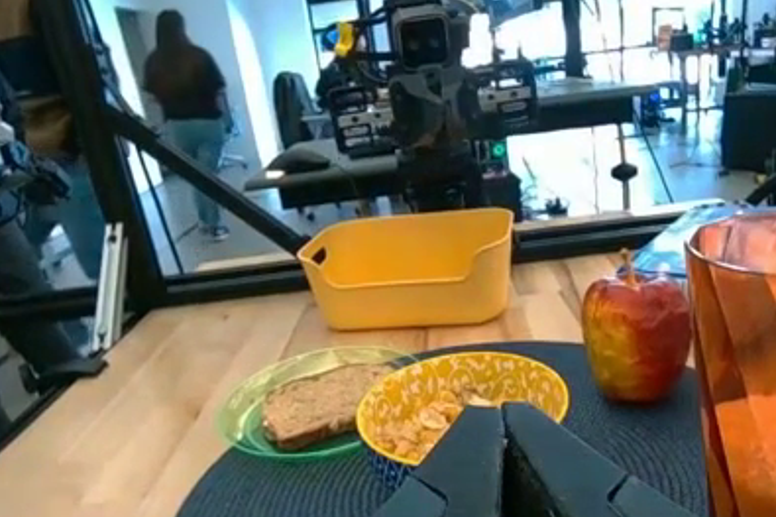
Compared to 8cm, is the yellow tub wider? Yes
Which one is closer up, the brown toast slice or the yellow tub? The brown toast slice
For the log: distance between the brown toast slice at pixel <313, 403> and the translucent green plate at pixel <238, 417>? 6.3cm
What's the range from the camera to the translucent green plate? 48.3cm
